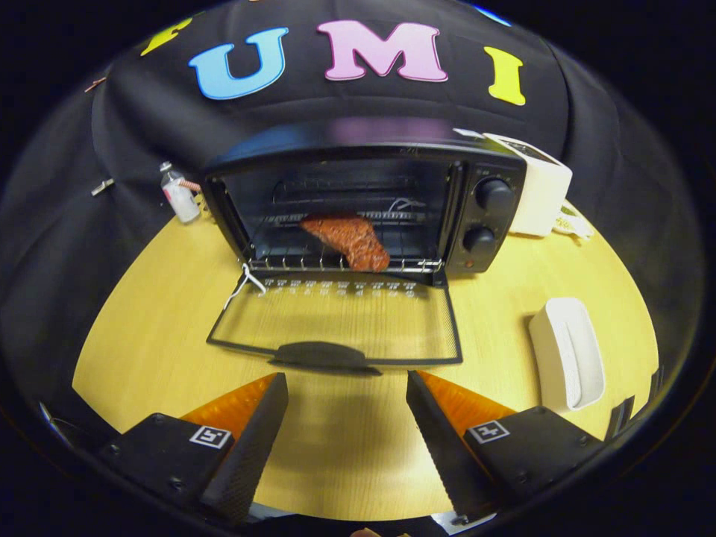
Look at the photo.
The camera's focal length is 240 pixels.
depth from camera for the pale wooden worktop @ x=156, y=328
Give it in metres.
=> 0.275 metres, roughly.
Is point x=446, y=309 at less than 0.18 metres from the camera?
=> No
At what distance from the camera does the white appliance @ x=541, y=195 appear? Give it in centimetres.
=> It's roughly 29.2 centimetres from the lens.
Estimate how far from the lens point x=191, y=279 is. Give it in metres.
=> It's about 0.346 metres away.
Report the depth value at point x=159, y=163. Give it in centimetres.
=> The depth is 54.3 centimetres.
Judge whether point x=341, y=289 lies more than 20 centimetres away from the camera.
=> Yes
